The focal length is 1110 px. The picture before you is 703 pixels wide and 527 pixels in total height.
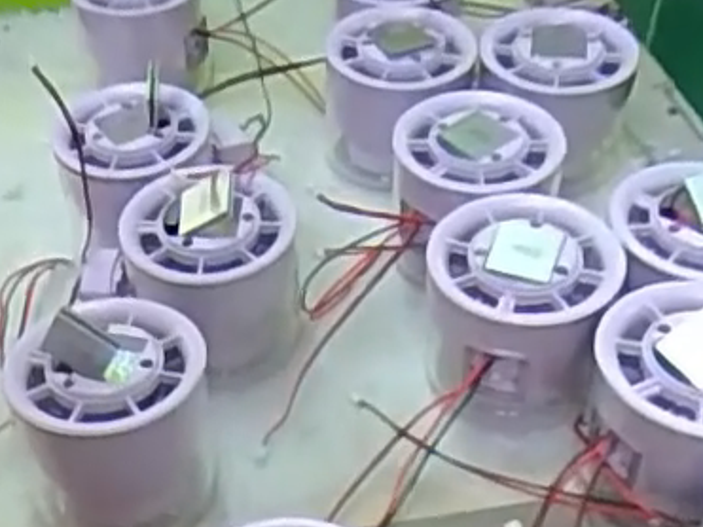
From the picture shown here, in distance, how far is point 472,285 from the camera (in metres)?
0.345

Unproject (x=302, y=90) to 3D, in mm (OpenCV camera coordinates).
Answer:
(-23, -79, 507)

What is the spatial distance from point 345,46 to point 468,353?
0.514ft

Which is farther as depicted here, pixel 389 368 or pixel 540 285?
pixel 389 368

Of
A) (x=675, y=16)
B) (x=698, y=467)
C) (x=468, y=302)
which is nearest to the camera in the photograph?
(x=698, y=467)

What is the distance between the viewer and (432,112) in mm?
404

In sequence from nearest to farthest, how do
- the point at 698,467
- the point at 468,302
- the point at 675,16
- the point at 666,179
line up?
the point at 698,467 → the point at 468,302 → the point at 666,179 → the point at 675,16

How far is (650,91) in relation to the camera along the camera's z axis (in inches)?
19.98

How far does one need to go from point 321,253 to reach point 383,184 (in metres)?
0.092

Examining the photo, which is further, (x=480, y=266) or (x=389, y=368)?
(x=389, y=368)

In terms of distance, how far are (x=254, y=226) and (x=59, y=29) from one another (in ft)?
0.846

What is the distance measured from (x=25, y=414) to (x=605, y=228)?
18.3cm

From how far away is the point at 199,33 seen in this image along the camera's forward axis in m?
0.495

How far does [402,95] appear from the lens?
0.421 m

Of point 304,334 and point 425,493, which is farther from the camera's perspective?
point 304,334

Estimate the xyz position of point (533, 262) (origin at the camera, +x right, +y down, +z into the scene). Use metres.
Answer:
(0.055, 0.000, 0.346)

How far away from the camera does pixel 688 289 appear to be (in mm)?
336

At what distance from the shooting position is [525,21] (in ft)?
1.478

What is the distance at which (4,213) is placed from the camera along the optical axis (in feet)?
1.496

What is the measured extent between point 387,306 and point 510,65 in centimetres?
10.4

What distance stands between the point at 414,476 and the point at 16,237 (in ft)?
0.670

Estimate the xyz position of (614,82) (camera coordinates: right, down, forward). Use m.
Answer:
(0.096, -0.067, 0.424)

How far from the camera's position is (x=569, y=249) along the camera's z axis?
13.73 inches
